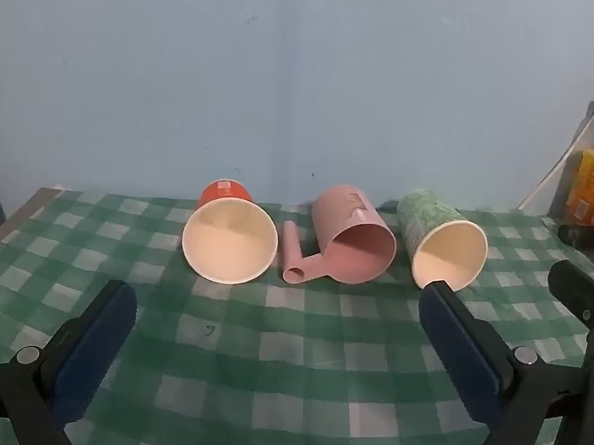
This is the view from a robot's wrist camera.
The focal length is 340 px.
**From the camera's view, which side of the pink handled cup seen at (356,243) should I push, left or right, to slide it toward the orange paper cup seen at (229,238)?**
right

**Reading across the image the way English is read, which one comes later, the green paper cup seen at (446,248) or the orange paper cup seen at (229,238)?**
the green paper cup

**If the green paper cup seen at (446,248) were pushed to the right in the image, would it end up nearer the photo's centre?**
no

